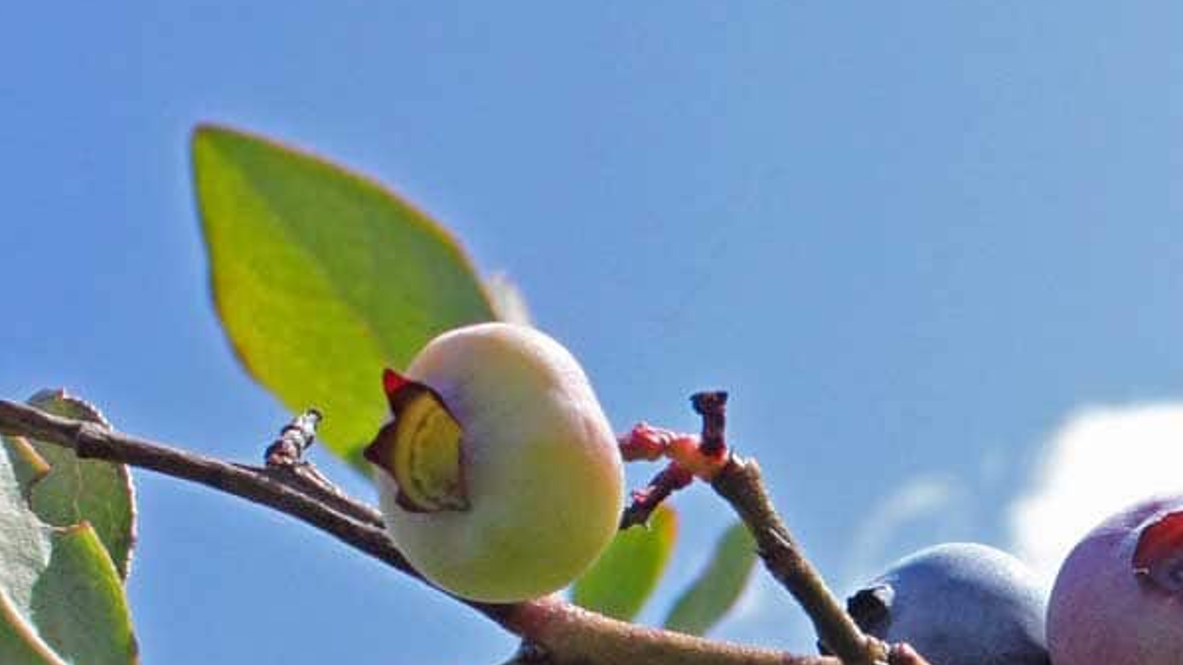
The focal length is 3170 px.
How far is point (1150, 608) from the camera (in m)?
0.136
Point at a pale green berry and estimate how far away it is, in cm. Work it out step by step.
Position in the image: (496, 464)
Edges: (471, 326), (524, 600)
Span in the image = √((524 - 471)² + (600 - 326)²) = 279 px
Actual span ≈ 1.1 cm
Distance from the camera = focal length × actual span / span in the image = 3170 × 1.1 / 279 = 12.5 cm
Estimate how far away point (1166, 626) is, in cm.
13.6
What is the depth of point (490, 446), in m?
0.128
